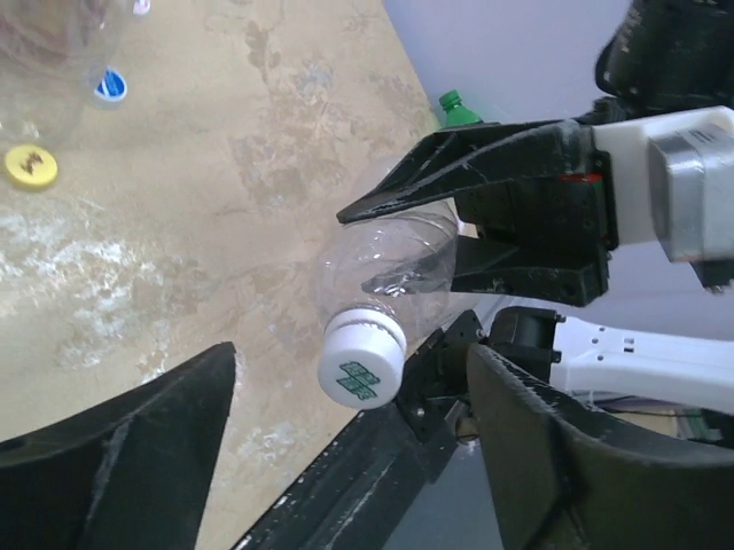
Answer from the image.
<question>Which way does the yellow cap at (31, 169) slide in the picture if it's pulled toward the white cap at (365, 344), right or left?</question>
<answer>Right</answer>
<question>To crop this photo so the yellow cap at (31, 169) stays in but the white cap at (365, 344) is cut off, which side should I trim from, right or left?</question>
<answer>Right</answer>
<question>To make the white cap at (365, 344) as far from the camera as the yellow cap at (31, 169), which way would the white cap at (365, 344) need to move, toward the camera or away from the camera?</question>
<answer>Away from the camera</answer>
